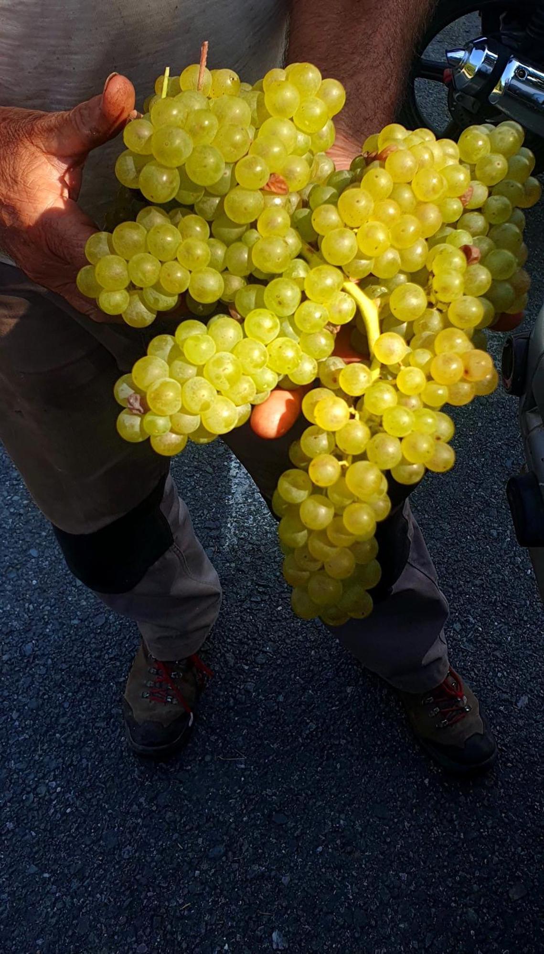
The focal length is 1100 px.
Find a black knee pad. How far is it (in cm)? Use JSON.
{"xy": [119, 546], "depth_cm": 158.7}
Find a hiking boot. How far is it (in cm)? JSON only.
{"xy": [161, 702], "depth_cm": 176.3}
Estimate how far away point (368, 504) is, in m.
1.169
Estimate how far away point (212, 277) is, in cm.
112.1
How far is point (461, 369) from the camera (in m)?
1.119
